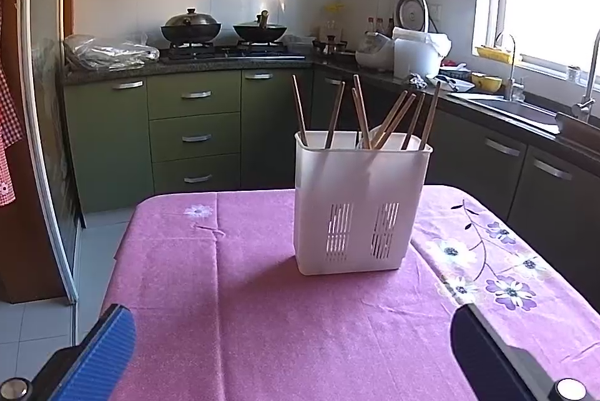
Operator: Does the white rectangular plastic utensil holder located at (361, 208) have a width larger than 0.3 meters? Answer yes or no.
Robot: no
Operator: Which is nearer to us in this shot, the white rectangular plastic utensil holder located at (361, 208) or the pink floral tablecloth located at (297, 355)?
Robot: the pink floral tablecloth
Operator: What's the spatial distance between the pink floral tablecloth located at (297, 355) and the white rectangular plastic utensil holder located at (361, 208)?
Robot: 17 centimeters
